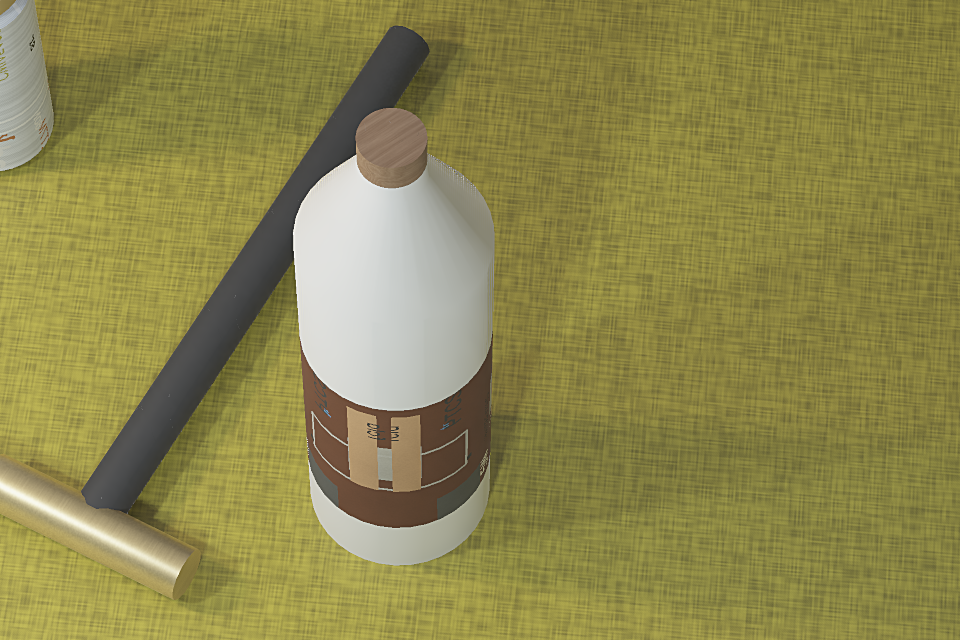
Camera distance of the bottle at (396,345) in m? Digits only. 1.59
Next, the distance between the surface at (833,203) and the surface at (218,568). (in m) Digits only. 0.37
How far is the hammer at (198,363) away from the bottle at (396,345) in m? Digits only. 0.24
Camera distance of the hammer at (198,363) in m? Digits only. 1.80
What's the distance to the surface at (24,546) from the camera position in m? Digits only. 1.78
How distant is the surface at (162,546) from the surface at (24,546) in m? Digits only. 0.08
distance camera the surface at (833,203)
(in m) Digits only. 1.88
